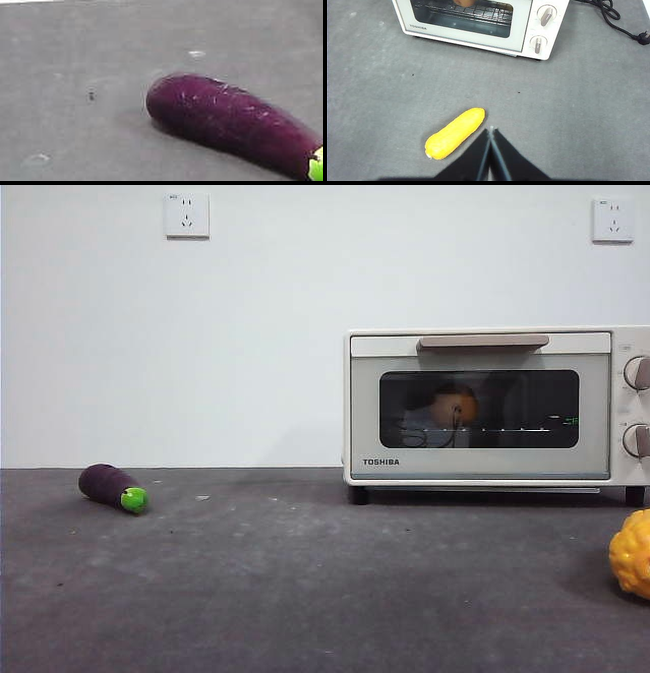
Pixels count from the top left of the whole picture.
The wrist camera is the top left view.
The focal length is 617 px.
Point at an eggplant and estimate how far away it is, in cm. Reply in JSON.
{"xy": [250, 131], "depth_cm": 38.7}
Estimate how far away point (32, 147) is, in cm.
42.5
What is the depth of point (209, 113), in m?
0.402
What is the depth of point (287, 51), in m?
0.566
